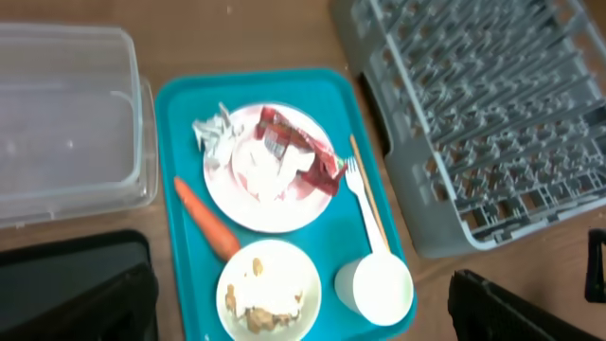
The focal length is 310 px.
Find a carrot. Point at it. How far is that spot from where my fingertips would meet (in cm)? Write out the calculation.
Where the fingertips would meet: pixel (300, 280), depth ~ 9.5 cm
Carrot: pixel (220, 236), depth ~ 37.2 cm
Forward = object depth - fingertip depth = 37.2 - 9.5 = 27.7 cm
Right of the fingertips ~ -10.0 cm
Down from the fingertips ~ 4.5 cm
Total distance = sqrt(forward**2 + right**2 + down**2) = sqrt(27.7**2 + (-10.0)**2 + 4.5**2) = 29.8 cm
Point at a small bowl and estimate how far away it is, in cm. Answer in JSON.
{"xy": [291, 260], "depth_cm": 38.8}
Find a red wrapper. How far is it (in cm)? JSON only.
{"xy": [282, 135], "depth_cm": 39.9}
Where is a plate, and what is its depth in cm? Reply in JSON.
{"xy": [291, 213], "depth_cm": 41.2}
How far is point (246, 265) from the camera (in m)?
0.385
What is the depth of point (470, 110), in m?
0.515
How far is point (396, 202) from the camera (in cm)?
48.9
